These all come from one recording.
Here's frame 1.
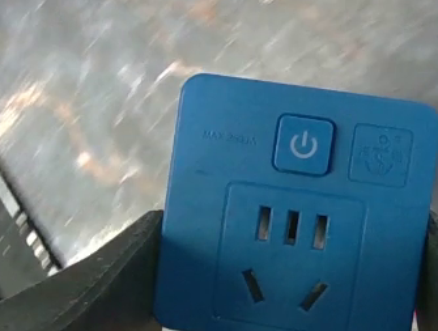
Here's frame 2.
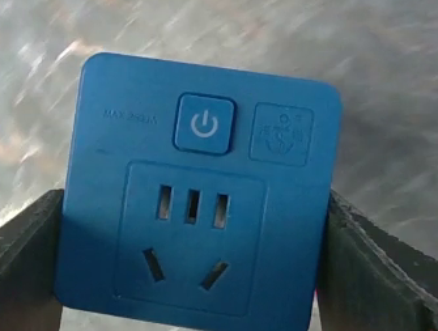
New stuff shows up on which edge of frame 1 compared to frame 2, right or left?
left
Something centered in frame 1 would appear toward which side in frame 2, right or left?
left
